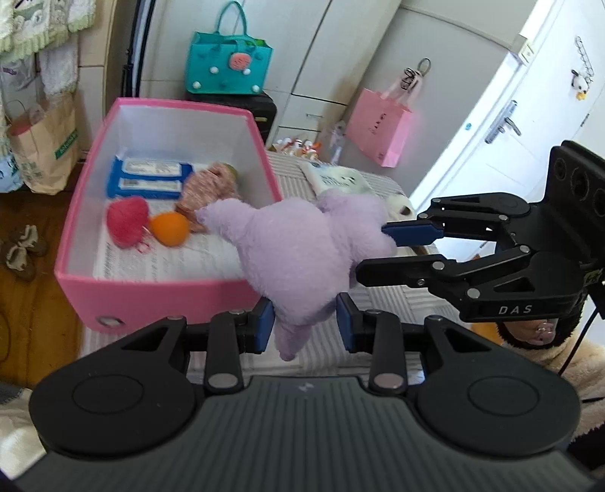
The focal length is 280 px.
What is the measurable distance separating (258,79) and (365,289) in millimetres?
871

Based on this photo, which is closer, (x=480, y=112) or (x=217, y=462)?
(x=217, y=462)

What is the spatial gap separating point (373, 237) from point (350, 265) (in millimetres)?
25

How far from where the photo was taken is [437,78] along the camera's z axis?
2.922 feet

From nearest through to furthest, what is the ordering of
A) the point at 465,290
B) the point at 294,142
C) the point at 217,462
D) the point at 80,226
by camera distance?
the point at 217,462 → the point at 465,290 → the point at 80,226 → the point at 294,142

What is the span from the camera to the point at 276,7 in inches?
32.93

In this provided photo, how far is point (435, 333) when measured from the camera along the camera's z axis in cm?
8.3

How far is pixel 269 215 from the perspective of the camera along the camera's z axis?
164 mm

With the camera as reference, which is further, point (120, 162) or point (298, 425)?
point (120, 162)

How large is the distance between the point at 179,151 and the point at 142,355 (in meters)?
0.393

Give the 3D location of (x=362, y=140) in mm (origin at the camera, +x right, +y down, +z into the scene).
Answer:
(258, -413, 1191)

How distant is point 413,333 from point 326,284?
0.204 feet

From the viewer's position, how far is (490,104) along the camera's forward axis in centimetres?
76.3

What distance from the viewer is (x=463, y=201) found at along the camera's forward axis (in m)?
0.205

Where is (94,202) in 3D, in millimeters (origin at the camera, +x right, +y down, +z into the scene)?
(-225, -34, 240)

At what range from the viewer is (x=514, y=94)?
0.733m

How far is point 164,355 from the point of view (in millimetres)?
67

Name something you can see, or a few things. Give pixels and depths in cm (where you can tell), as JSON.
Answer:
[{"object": "purple plush", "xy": [303, 250], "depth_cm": 15.2}, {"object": "striped bedspread", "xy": [378, 292]}, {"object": "white door", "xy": [511, 125], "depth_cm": 80.5}, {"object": "pink box", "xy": [159, 299], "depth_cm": 18.5}]
